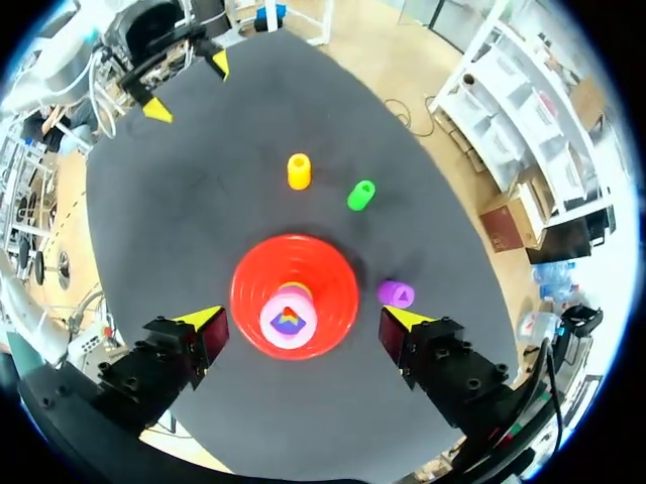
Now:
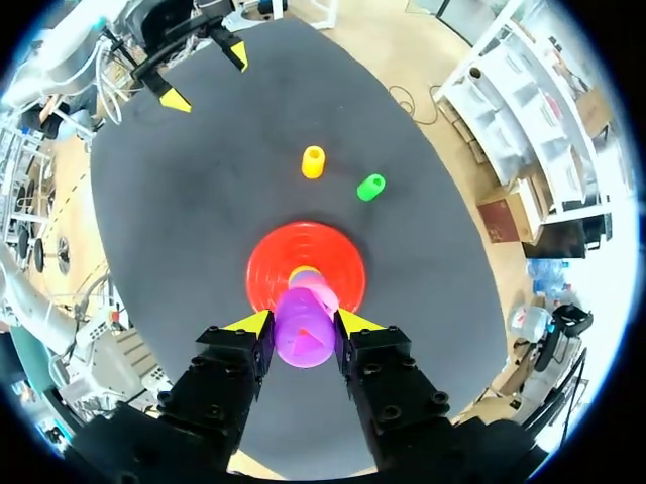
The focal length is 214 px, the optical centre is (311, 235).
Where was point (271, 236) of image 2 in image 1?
[255, 250]
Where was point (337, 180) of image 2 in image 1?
[326, 191]
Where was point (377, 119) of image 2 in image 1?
[367, 126]
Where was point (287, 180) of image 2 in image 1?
[274, 192]
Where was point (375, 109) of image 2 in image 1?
[365, 116]
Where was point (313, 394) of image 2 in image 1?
[306, 417]
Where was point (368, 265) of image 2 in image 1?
[362, 280]
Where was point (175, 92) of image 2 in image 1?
[157, 101]
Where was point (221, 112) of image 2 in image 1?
[209, 125]
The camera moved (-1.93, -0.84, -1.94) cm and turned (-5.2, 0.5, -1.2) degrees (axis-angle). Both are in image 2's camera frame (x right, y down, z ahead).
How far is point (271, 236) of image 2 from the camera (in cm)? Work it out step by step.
Same point in image 1: (255, 250)
Lens distortion: small
Corrected for the turn = (255, 250) rotated by (5.2, -0.5, 1.2) degrees = (253, 229)
Disparity in x = 253 − 271 = -18 px
Pixels from centre = 253 − 311 = -58 px
Depth = (focal length × move right − pixels from centre × move ahead) / disparity = (214 × (-1.93) − (-58) × (-1.94)) / (-18) = (-413.02 − 112.52) / (-18) = -525.54 / (-18) = 29.2 cm
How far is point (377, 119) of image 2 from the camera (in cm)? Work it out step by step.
Same point in image 1: (367, 126)
Lens distortion: too large to triangulate
Depth by eye ≈ 32.6 cm
